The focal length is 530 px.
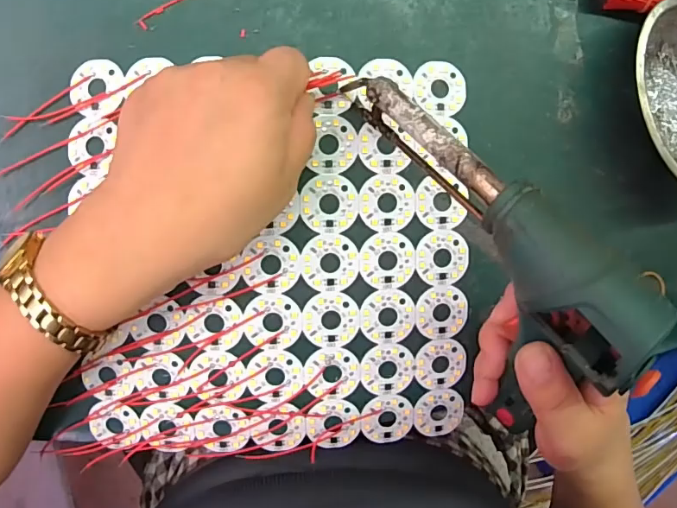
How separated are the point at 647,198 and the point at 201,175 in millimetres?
283

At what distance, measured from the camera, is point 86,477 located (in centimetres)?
98.2

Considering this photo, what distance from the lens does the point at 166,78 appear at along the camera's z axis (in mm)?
207

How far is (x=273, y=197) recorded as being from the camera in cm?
21.2

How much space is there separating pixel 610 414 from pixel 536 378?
0.055 metres

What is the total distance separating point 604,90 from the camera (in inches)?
11.60

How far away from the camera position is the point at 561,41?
286mm

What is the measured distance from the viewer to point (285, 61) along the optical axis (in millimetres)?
219

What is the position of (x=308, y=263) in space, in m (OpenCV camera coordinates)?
(-0.015, 0.005, 0.278)

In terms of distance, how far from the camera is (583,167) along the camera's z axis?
29.8 centimetres

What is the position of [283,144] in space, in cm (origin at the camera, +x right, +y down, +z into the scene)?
(-2.2, -4.4, 21.1)

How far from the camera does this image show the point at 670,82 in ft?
0.982

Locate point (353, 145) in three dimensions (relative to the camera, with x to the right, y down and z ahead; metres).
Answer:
(0.008, -0.057, 0.273)

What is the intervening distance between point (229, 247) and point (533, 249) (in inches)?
4.63

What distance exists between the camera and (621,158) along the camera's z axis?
30.2 cm
